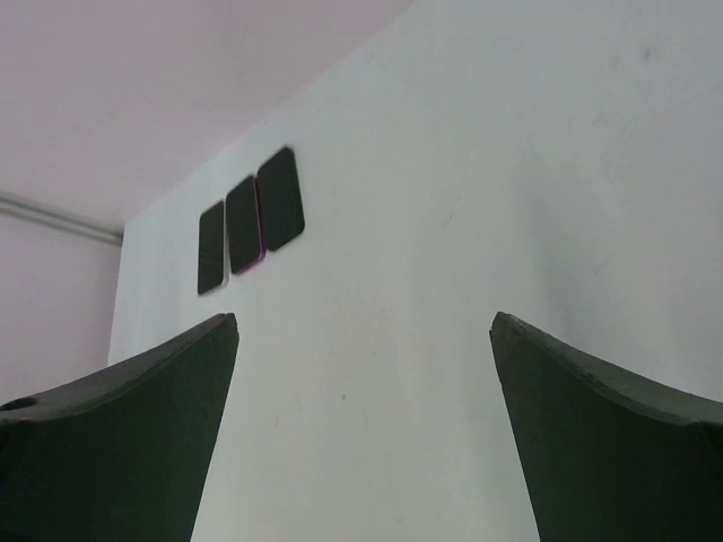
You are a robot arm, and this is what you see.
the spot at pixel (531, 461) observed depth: 11.6 centimetres
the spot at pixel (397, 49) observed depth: 54.1 centimetres
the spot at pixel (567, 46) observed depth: 39.8 centimetres
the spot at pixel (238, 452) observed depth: 53.7 centimetres
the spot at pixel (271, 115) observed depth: 68.0 centimetres
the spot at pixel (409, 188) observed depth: 47.3 centimetres
